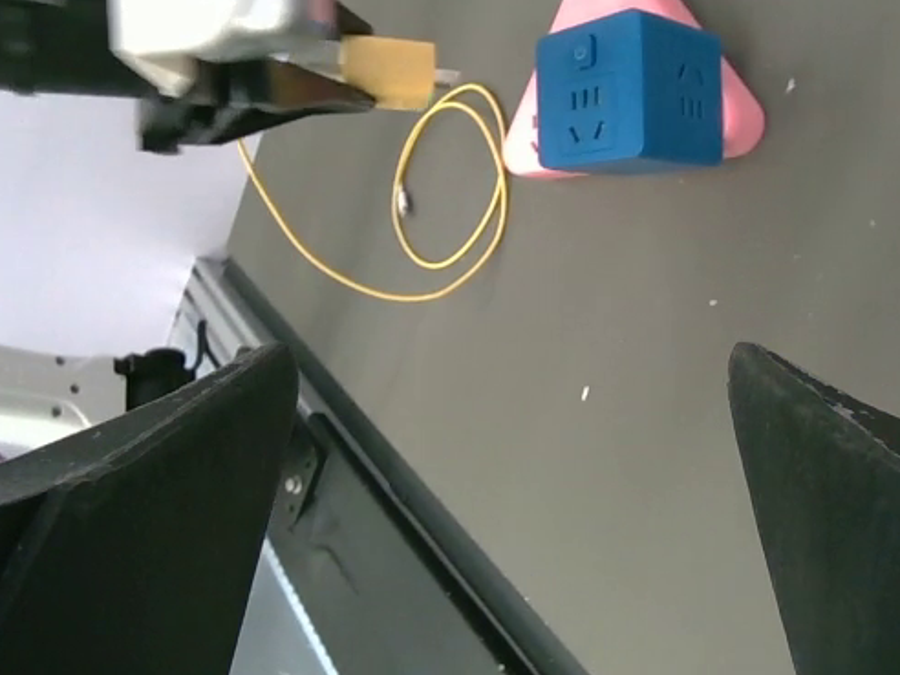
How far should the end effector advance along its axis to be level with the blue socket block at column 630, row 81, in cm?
About 15.3 centimetres
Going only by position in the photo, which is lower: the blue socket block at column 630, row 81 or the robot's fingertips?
The robot's fingertips
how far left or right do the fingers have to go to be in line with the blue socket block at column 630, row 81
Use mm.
43 millimetres to the right
